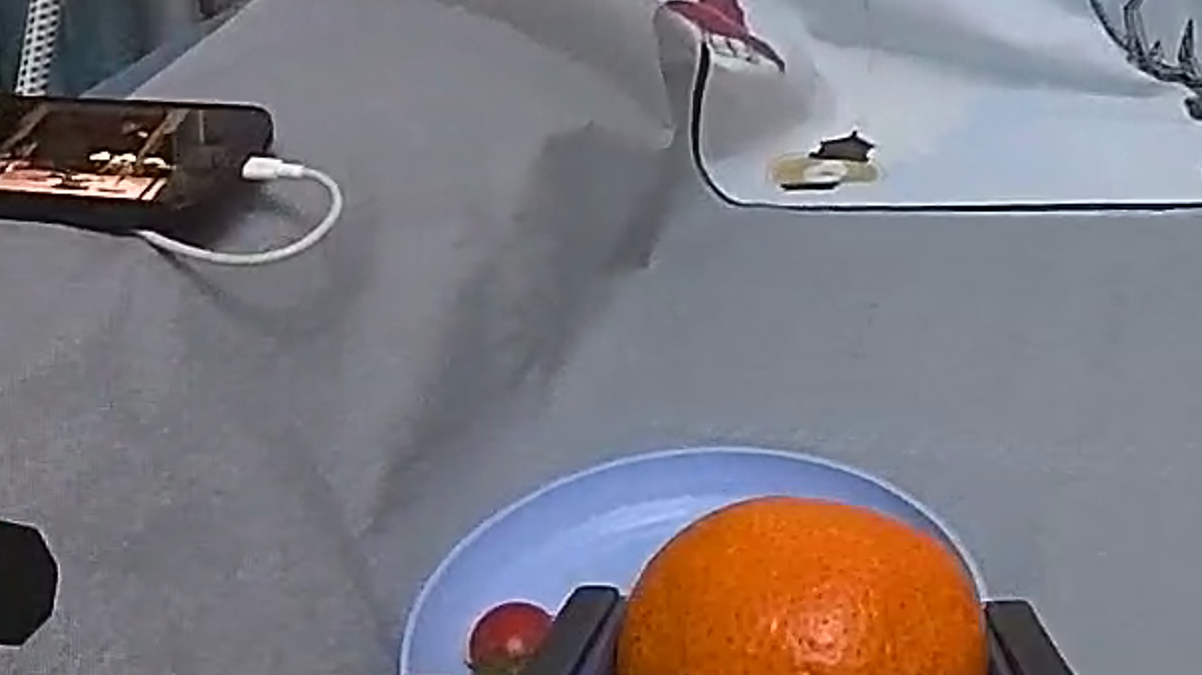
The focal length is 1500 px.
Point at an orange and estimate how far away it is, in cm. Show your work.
Location: (801, 648)
Edge pixels: (618, 653), (985, 669)
Size in pixels = √((985 - 618)² + (669 - 653)²) = 367 px
Actual size ≈ 3.0 cm
Distance = focal length × actual size / size in pixels = 1500 × 3.0 / 367 = 12.3 cm
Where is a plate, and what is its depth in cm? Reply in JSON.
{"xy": [601, 522], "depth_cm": 56.0}
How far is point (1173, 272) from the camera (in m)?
0.703
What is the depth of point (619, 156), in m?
0.701
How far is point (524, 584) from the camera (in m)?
0.533
